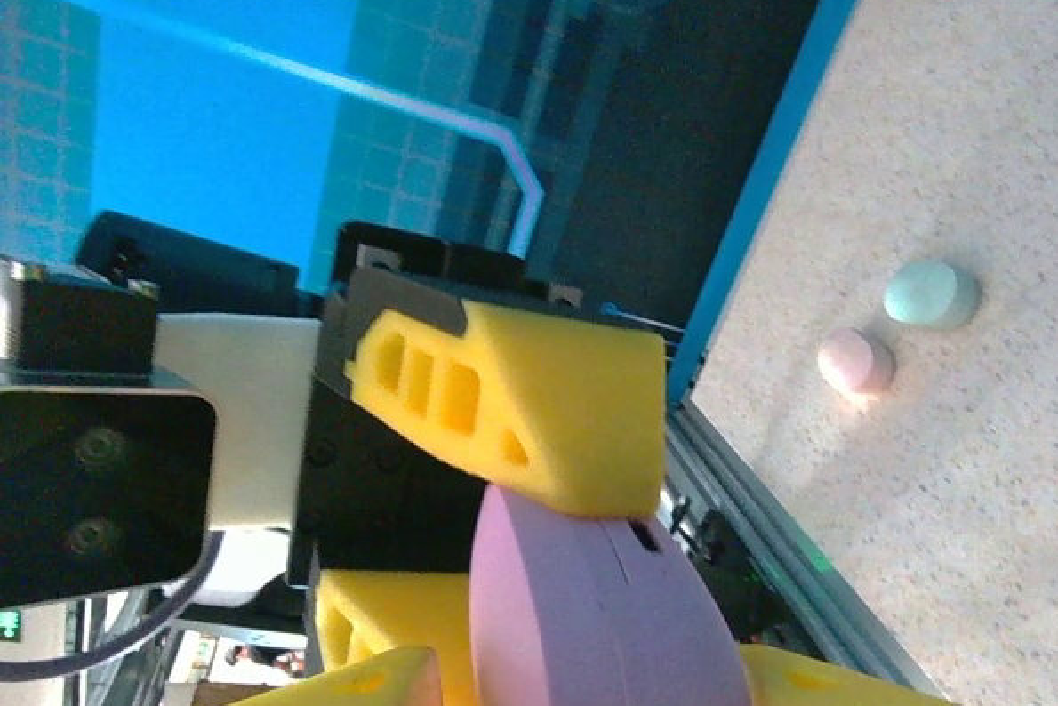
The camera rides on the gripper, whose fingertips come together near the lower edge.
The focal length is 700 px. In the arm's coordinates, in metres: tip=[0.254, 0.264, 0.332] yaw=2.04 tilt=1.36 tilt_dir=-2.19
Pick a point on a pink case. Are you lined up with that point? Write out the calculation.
Pink case: at (610, 676)
Spot straight below the gripper: (581, 680)
Error right in the image ~ 0.021 m
Error up in the image ~ -0.004 m
Image right, in the arm's axes = (cos(yaw), sin(yaw)) = (cos(2.04), sin(2.04)) = (-0.452, 0.892)
Image up, in the arm's axes = (-sin(yaw), cos(yaw)) = (-0.892, -0.452)
Move = error right * image right + error up * image up = 0.021 * (-0.452, 0.892) + (-0.004) * (-0.892, -0.452) = (-0.006, 0.021) m
Target = tip + move = (0.254, 0.264) + (-0.006, 0.021) = (0.248, 0.285) m
Distance to move = sqrt((-0.006)**2 + 0.021**2) = 0.022 m
Lined up (within 0.02 m)? 0.022 >= 0.02, so no
